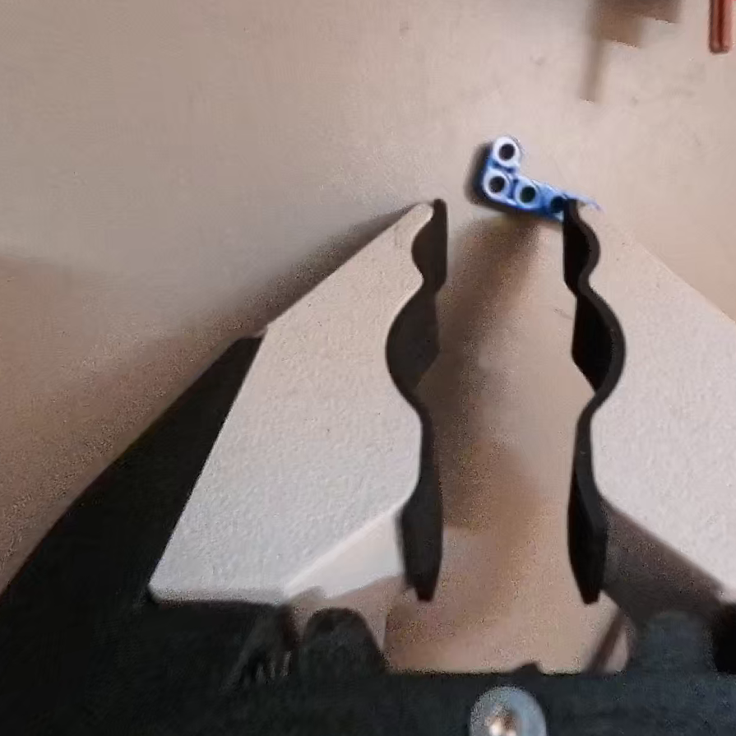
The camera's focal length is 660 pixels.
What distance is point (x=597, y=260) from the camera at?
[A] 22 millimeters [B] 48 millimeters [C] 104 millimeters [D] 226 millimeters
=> [C]
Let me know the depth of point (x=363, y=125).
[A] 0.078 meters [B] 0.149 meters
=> [B]
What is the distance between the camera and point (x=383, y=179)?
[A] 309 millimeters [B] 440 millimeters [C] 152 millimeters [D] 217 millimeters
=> [C]
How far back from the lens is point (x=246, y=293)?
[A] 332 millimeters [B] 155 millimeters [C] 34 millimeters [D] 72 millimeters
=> [B]
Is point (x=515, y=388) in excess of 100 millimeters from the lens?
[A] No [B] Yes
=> [B]
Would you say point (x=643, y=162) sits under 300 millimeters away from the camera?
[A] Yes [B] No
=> [A]
